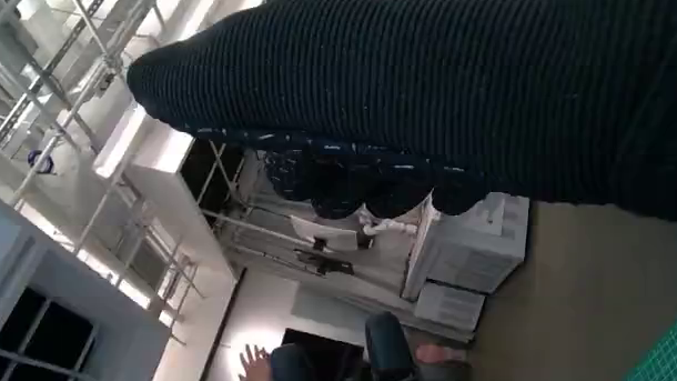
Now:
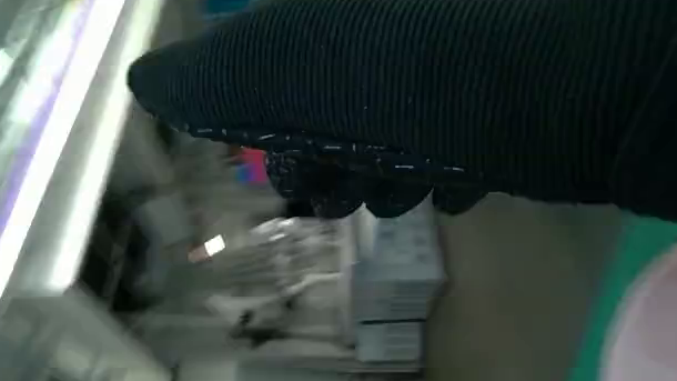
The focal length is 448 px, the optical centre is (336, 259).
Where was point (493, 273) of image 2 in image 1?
[579, 266]
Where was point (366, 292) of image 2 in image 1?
[441, 251]
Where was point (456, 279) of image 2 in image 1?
[537, 263]
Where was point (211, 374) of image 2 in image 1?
[274, 287]
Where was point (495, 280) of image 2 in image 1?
[579, 274]
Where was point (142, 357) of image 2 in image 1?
[219, 253]
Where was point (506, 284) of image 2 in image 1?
[590, 281]
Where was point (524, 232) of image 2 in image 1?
[628, 232]
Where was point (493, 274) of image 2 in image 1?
[578, 268]
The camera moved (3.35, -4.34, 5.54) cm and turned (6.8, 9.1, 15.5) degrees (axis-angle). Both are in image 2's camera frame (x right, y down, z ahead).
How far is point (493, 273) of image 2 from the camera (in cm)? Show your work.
Match in image 1: (579, 266)
Lens distortion: small
Without the rotation = (579, 266) rotated by (-6.8, -9.1, -15.5) degrees = (495, 265)
Shift in y = 265 - 273 = -8 px, too small to triangulate
Depth by eye ≈ 236.0 cm
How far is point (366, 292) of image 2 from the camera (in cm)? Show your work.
Match in image 1: (441, 251)
Lens distortion: small
Without the rotation = (441, 251) rotated by (-6.8, -9.1, -15.5) degrees = (370, 286)
Shift in y = 286 - 292 = -6 px, too small to triangulate
Depth by eye ≈ 340.1 cm
